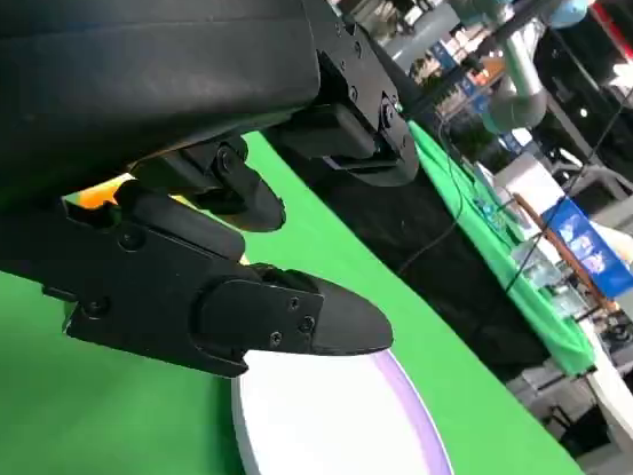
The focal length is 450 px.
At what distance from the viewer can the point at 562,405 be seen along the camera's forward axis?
3.225 metres

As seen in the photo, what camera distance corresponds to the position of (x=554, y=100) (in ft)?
17.743

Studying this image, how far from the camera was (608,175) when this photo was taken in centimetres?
526.1

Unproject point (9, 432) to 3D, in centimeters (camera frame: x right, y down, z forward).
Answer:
(-10.6, 6.7, 15.8)

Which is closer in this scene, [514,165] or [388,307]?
[388,307]

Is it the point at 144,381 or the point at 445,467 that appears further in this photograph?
the point at 445,467

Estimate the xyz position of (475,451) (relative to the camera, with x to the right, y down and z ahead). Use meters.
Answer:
(0.150, 0.203, 0.424)

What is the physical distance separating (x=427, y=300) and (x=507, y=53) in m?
0.891

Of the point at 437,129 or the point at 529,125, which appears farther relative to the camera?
the point at 529,125

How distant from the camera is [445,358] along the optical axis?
0.524 m

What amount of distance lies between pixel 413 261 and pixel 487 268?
5.83 inches

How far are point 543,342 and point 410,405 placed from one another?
2.392ft

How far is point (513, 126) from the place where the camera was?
1.514m

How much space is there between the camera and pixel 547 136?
17.954ft

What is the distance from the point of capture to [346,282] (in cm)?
45.1

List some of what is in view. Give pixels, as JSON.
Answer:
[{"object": "bread", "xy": [100, 191]}]

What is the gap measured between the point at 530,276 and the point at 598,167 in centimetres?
539.5

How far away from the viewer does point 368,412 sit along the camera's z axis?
320 mm
